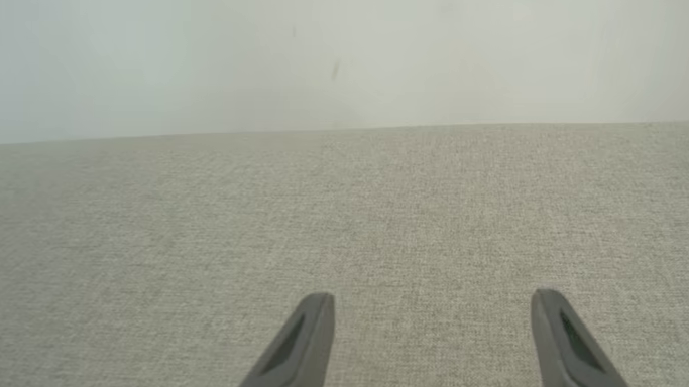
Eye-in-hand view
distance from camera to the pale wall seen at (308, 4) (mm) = 500
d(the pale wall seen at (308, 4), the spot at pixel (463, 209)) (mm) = 328
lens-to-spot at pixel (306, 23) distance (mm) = 508
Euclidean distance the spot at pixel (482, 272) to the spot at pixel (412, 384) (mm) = 61
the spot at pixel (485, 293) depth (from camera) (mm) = 179
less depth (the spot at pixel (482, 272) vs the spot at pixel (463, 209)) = spot at pixel (482, 272)
